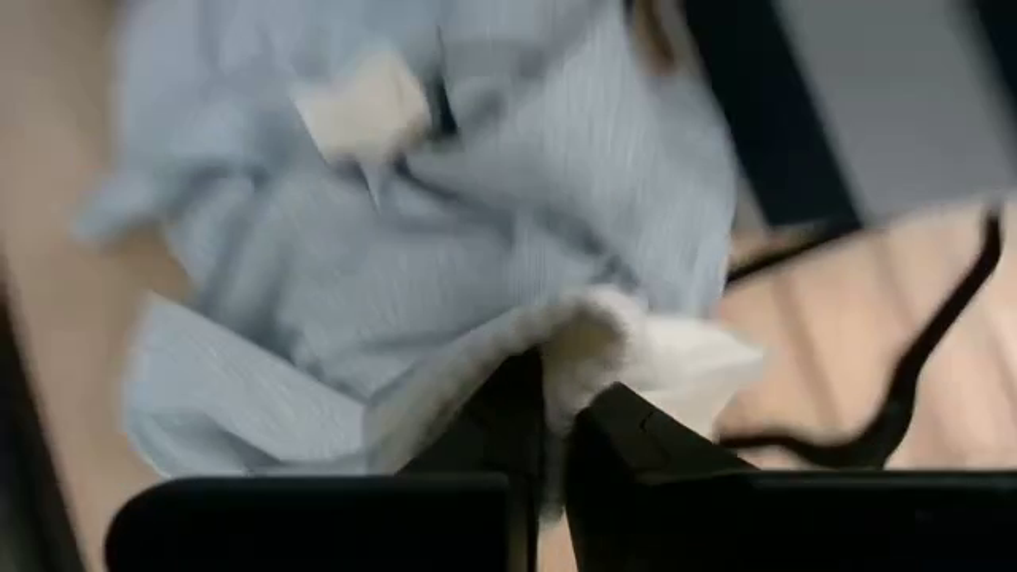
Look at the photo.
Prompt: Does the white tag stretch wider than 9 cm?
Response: no

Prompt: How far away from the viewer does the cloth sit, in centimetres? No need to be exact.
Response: about 19 cm

